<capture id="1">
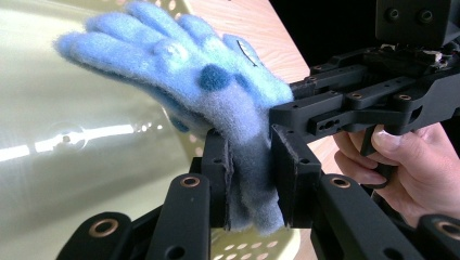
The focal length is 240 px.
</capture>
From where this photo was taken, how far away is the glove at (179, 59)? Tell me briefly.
It's 9cm away.
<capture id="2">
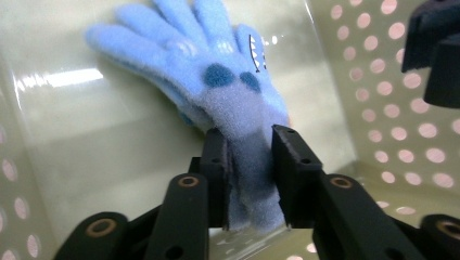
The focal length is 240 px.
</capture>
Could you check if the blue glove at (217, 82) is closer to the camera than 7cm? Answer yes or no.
no
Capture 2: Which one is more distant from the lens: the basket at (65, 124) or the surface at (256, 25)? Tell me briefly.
The surface at (256, 25), I'd say.
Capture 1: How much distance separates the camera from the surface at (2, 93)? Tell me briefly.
Depth: 16cm.
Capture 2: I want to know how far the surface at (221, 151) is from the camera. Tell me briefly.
About 8cm.
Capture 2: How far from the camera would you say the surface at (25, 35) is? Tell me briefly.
I'd estimate 11cm.
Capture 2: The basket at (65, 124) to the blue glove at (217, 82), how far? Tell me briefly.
It's about 8cm.
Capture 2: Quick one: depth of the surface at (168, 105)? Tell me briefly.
Somewhere near 14cm.
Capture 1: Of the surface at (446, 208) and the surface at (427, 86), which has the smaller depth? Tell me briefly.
The surface at (427, 86), it seems.
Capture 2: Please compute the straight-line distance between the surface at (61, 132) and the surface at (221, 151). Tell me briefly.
Close to 9cm.
